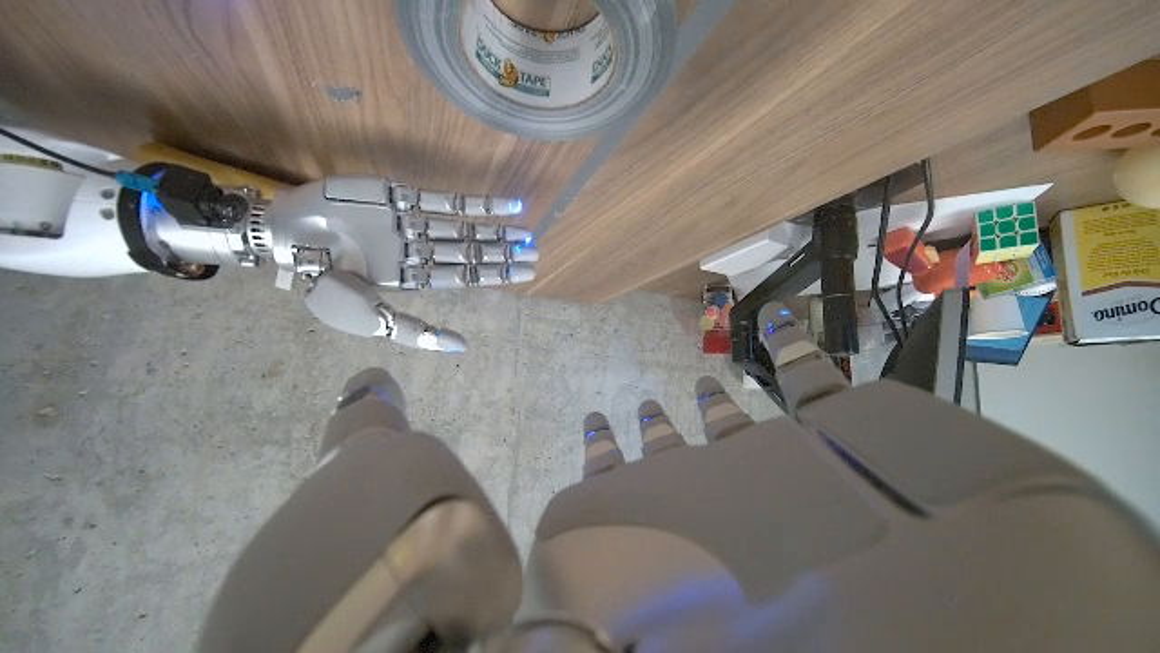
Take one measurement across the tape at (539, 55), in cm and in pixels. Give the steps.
True size ~ 13.2 cm
Opposite edges: (423, 70), (669, 70)
Size in the image = 669 - 423 = 246 px
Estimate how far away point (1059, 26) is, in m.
0.235
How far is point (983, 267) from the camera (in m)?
0.598
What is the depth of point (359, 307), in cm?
32.2
